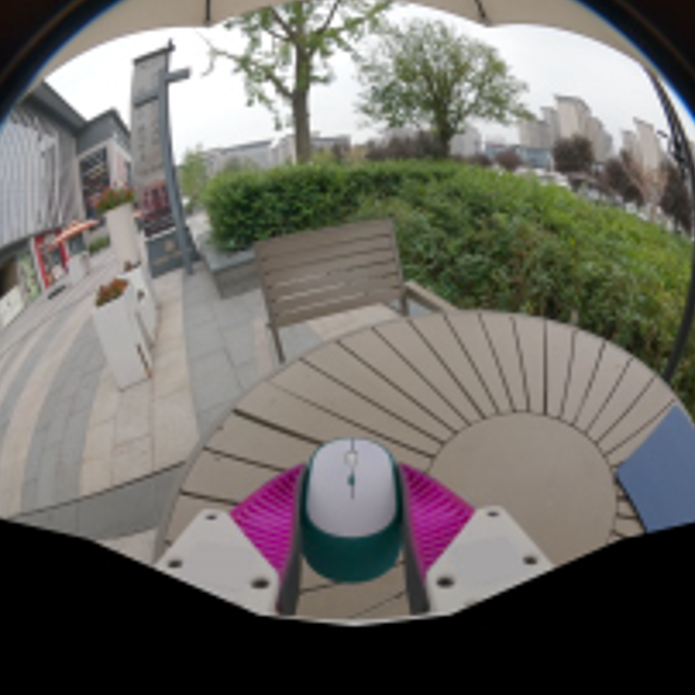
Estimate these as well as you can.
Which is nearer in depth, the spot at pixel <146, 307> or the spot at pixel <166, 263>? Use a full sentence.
Weighing the spot at pixel <146, 307> against the spot at pixel <166, 263> for camera distance, the nearer is the spot at pixel <146, 307>.
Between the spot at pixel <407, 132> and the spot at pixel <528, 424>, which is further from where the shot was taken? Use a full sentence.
Out of the spot at pixel <528, 424> and the spot at pixel <407, 132>, the one further from the camera is the spot at pixel <407, 132>.
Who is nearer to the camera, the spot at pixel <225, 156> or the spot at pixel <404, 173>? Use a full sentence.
Comparing the spot at pixel <225, 156> with the spot at pixel <404, 173>, the nearer to the camera is the spot at pixel <404, 173>.
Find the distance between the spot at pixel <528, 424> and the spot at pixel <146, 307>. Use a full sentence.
The distance from the spot at pixel <528, 424> to the spot at pixel <146, 307> is 9.4ft.
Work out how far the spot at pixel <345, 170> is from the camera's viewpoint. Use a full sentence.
From the lens, the spot at pixel <345, 170> is about 10.0ft away.
